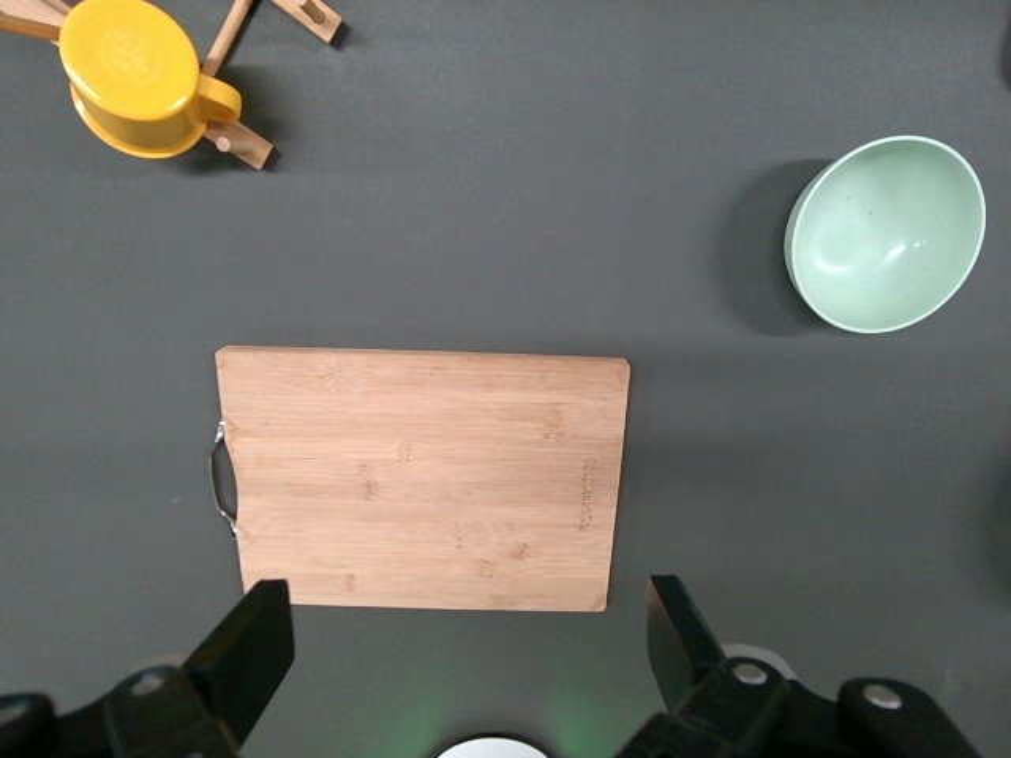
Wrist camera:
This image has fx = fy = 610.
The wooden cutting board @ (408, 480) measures 32.4 cm across.
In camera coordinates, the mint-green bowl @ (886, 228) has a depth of 45.9 cm.
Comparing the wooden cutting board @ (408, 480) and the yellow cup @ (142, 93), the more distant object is the wooden cutting board.
